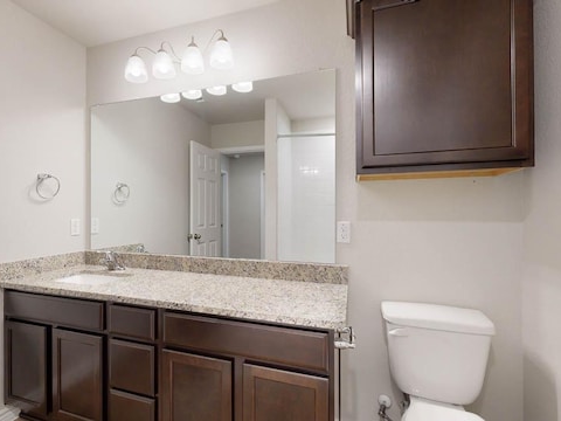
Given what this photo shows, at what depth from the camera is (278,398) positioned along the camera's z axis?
1.33 metres

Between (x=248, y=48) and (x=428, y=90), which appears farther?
(x=248, y=48)

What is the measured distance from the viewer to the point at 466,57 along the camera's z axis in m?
1.44

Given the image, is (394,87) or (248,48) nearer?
(394,87)

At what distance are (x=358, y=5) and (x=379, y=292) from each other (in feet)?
4.55

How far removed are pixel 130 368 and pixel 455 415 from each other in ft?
4.59

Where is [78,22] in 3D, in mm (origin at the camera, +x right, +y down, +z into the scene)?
(-1279, -1188, 2044)

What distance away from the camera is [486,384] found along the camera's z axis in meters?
1.74

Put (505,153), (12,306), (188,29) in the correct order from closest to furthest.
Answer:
(505,153) → (12,306) → (188,29)

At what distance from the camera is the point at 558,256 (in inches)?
57.0

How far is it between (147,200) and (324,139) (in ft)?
4.18

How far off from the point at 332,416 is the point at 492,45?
1.56 meters

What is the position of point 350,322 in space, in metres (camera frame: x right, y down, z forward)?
(0.36, 0.60, 1.86)

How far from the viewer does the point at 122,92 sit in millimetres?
2278

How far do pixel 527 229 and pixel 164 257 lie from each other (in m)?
1.97

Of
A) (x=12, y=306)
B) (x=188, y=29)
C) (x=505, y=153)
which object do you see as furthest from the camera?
(x=188, y=29)

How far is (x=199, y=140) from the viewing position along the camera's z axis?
7.01 ft

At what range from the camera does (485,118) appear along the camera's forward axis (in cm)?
143

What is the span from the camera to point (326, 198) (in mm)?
1895

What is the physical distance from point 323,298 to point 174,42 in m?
1.82

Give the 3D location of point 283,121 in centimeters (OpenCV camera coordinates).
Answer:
(1, -51, 196)

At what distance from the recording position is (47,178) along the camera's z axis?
203 centimetres

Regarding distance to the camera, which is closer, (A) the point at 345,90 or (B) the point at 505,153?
(B) the point at 505,153
